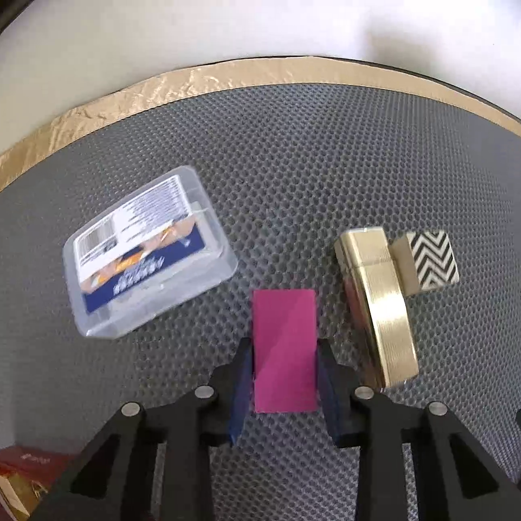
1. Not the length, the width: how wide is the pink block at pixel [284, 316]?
Something like 2.8 cm.
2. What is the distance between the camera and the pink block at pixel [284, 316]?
Close to 11.0 cm.
